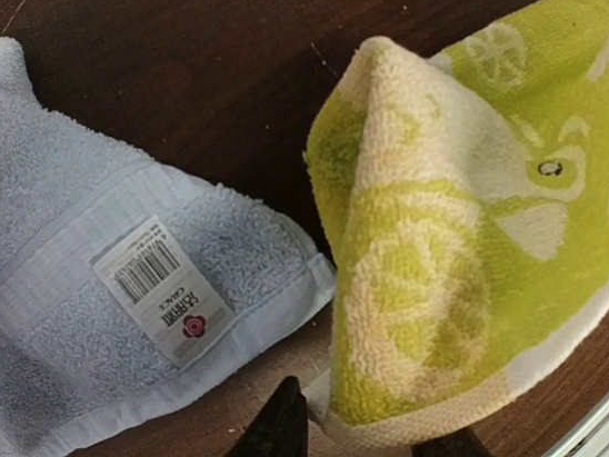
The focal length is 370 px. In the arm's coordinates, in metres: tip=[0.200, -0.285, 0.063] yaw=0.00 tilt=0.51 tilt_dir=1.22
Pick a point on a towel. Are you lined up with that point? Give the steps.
Towel: at (99, 228)
Going straight down, the gripper lands at: (359, 395)
Offset right in the image ≈ -0.086 m
Offset up in the image ≈ 0.044 m
Image right, in the arm's axes = (cos(yaw), sin(yaw)) = (cos(0.00), sin(0.00)) = (1.000, 0.000)
Image up, in the arm's axes = (-sin(yaw), cos(yaw)) = (0.000, 1.000)
Move = offset right · image right + offset up · image up = -0.086 · (1.000, 0.000) + 0.044 · (0.000, 1.000) = (-0.086, 0.044) m
Target = tip + move = (0.200, -0.285) + (-0.086, 0.044) = (0.114, -0.241) m
Distance to move = √((-0.086)² + 0.044²) = 0.097 m
Lined up (within 0.02 m)? 0.097 ≥ 0.02, so no
